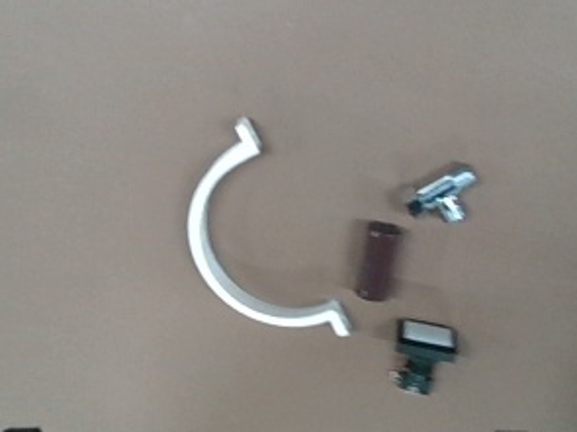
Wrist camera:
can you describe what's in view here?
a few small hardware-looking parts are spread out on a plain brownish surface. there's a pale curved piece on the left, and a shiny metal part, a dark reddish-brown cylinder and a dark part with a light top on the right.
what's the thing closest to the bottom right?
it looks like a small switch or button, dark with a pale rectangular cap.
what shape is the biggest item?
it's curved like a letter c, with short bent ends.
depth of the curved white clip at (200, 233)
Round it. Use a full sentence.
By my estimate, the curved white clip at (200, 233) is 63cm from the camera.
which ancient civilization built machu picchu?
the inca
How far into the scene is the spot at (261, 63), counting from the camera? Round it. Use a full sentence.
From where the picture was taken, the spot at (261, 63) is about 60cm away.
